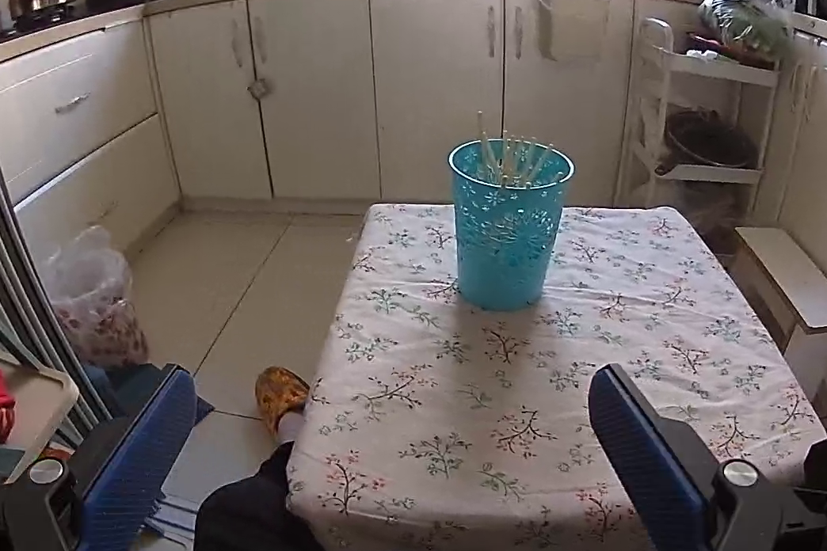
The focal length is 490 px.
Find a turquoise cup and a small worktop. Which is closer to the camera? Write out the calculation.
Turquoise cup: at (510, 234), depth ~ 47.3 cm
Small worktop: at (552, 415), depth ~ 39.7 cm
Comparison: 39.7 < 47.3
Closer to the camera: small worktop
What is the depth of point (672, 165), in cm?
106.2
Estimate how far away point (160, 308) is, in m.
1.249
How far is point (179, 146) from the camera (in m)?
1.570
